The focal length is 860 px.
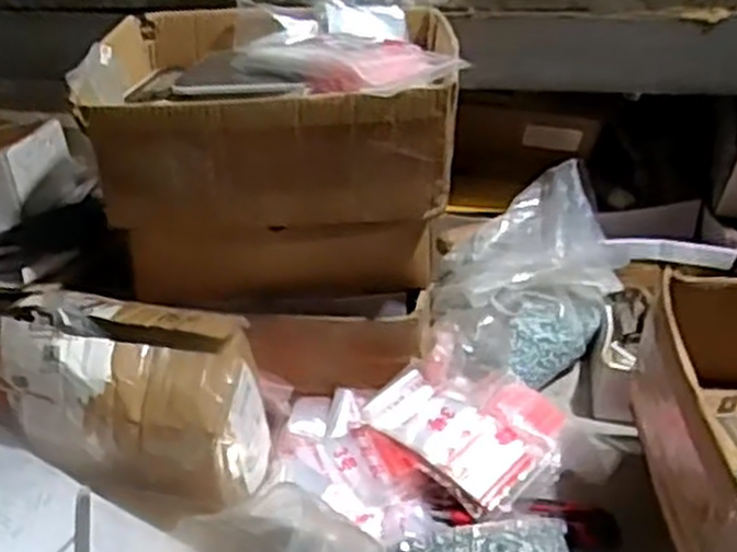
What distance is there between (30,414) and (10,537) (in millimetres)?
107

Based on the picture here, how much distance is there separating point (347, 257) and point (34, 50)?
48.0 cm

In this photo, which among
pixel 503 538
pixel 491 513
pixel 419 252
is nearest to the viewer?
pixel 503 538

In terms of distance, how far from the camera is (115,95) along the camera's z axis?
72.6 centimetres

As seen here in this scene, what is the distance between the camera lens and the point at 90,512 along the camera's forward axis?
661mm

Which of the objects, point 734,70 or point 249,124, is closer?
point 249,124

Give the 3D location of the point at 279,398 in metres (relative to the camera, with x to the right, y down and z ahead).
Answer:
(-0.086, 0.118, 0.820)

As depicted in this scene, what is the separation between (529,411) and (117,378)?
15.53 inches

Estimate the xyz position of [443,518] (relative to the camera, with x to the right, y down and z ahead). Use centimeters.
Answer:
(6.4, 21.5, 77.0)

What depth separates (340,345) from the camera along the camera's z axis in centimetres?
85.6

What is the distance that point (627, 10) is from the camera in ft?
2.92

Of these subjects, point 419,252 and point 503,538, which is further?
point 419,252

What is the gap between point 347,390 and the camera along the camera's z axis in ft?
2.85

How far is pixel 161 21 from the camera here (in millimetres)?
896

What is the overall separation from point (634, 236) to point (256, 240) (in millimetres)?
500

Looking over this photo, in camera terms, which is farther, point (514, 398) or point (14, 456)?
point (514, 398)

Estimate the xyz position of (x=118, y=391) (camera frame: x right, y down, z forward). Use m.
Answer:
(-0.201, 0.093, 0.671)

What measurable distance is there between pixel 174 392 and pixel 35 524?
15.5cm

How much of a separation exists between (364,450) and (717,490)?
11.85 inches

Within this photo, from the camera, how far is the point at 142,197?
0.74 m

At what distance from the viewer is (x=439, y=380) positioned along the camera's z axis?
0.87 metres

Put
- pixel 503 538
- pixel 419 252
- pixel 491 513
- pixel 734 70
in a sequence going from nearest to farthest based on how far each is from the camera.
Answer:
pixel 503 538, pixel 491 513, pixel 419 252, pixel 734 70

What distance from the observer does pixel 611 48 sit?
91.6cm
